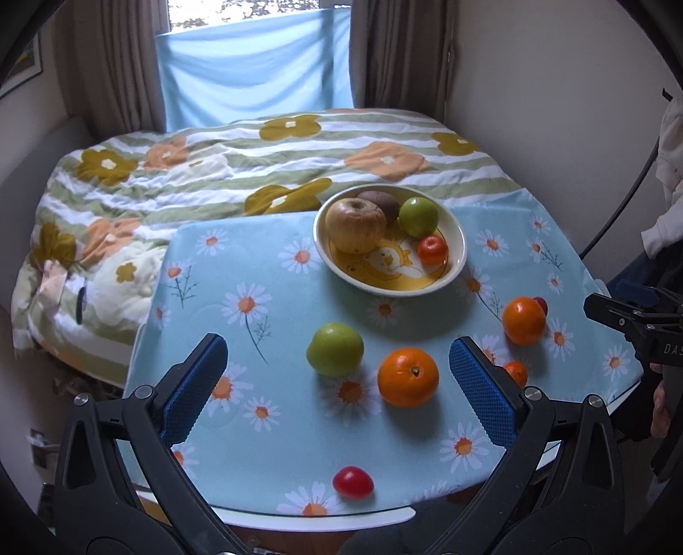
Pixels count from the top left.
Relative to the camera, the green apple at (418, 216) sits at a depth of 12.7 inches.
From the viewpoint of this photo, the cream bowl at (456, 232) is 13.1 inches away.
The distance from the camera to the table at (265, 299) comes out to 11.8 inches.
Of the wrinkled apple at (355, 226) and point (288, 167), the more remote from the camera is point (288, 167).
